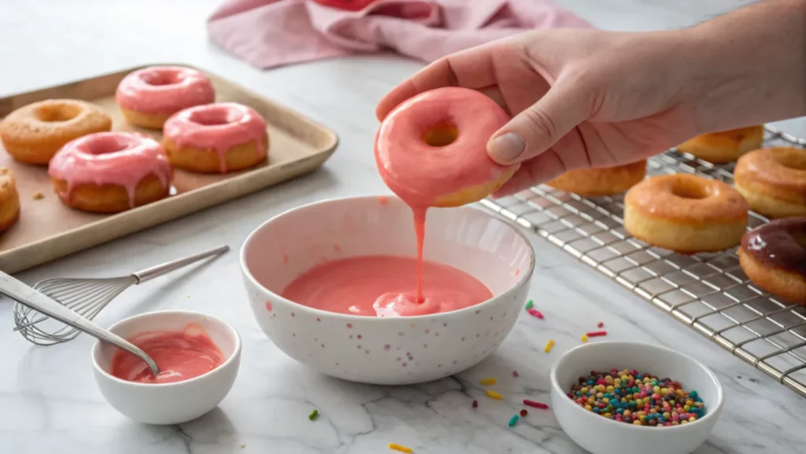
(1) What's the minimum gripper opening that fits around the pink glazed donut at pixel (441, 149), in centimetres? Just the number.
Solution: 8.5
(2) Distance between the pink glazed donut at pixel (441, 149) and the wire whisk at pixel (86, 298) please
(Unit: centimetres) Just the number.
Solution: 27.2
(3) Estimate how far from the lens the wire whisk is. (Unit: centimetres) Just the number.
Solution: 90.6
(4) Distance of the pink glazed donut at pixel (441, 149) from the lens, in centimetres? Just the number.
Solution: 81.3
